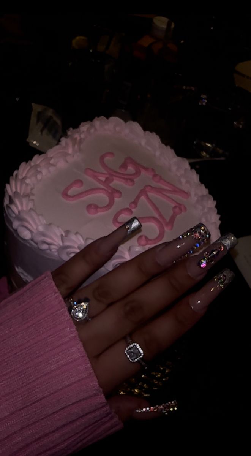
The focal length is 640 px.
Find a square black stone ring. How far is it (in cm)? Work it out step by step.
Location: (134, 352)
Endpoints: (125, 337), (145, 368)
Span in pixels = √((145 - 125)² + (368 - 337)²) = 37 px
True span ≈ 2.3 cm
Distance from the camera = focal length · true span / span in pixels = 640 · 2.3 / 37 = 39.8 cm
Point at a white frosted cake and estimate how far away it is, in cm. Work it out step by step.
Location: (100, 197)
Endpoints: (6, 219), (197, 175)
Span in pixels = √((197 - 6)² + (219 - 175)²) = 196 px
True span ≈ 14.6 cm
Distance from the camera = focal length · true span / span in pixels = 640 · 14.6 / 196 = 47.7 cm
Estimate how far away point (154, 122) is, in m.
0.637
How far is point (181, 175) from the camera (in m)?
0.517
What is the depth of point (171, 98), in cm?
62.6
